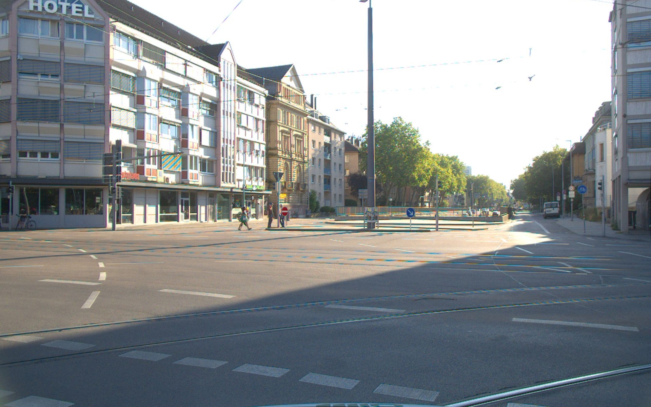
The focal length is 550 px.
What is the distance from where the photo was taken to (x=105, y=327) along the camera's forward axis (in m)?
7.06

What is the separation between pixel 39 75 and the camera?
1685 inches

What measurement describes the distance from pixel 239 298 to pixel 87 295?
261cm

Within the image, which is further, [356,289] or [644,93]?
[644,93]

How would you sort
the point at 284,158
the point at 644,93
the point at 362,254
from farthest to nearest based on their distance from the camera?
the point at 284,158
the point at 644,93
the point at 362,254

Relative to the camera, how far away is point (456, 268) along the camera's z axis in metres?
13.7

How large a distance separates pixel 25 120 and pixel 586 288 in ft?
143

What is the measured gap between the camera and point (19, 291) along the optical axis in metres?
9.65

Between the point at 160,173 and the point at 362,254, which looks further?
the point at 160,173

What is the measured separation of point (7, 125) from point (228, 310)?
4304cm

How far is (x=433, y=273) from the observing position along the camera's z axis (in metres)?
12.5

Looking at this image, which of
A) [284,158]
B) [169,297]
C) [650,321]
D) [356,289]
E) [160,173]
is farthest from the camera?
[284,158]

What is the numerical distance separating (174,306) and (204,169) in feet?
179

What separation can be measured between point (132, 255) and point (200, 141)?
41988 mm

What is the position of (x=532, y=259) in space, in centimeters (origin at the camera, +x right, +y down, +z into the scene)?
(586, 166, 1592)

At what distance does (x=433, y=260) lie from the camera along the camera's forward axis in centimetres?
1588

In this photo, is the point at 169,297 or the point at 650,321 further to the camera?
the point at 169,297

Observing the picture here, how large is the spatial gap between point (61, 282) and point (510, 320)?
846cm

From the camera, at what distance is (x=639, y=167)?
1362 inches

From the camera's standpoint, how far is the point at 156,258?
16.5m

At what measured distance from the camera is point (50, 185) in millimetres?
42876

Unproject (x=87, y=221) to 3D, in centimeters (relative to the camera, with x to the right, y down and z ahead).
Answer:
(-1986, 163, 4468)

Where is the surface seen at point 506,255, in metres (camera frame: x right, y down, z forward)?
(5.58, 1.68, 17.44)
